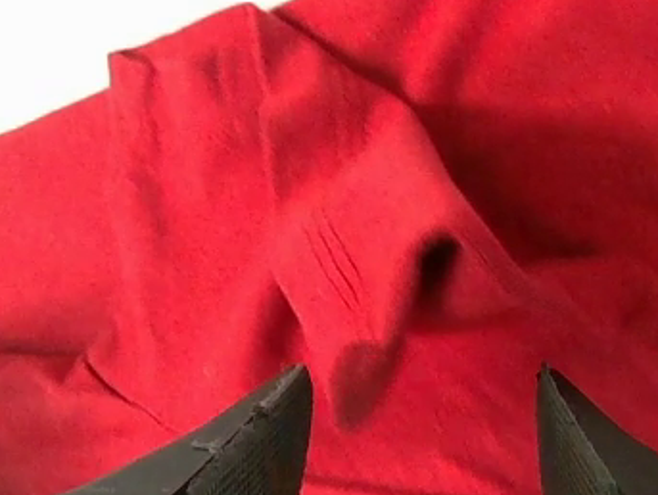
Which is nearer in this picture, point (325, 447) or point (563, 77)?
point (563, 77)

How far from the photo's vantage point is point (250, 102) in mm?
214

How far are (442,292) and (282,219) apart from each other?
4.9 centimetres

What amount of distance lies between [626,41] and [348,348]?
0.289 feet

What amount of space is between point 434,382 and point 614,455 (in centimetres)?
9.7

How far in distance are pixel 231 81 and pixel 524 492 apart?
0.444 feet

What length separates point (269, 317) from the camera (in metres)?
0.211

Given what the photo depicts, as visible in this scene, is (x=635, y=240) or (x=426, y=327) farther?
(x=426, y=327)

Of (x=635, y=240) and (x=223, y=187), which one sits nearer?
(x=635, y=240)

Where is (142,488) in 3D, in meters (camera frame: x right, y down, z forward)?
(-0.021, 0.028, 0.090)

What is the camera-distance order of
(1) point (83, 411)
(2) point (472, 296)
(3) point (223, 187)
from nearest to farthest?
(2) point (472, 296), (3) point (223, 187), (1) point (83, 411)

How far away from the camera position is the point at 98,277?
26.6 cm

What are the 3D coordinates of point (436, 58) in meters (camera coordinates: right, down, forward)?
(0.027, -0.046, 0.186)

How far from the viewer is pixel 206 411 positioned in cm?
22.9

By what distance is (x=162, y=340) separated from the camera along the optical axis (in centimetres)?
24.3

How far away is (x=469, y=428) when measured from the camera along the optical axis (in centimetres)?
18.5

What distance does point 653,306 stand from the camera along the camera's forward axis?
0.507 ft

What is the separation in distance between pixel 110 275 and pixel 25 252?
0.145ft

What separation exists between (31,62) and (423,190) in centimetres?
18.2

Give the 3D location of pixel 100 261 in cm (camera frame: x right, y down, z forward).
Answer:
(-7.4, 0.5, 26.5)

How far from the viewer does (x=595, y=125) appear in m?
0.161

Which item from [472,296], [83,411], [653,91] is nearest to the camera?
[653,91]

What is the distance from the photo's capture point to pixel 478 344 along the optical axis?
0.181 meters
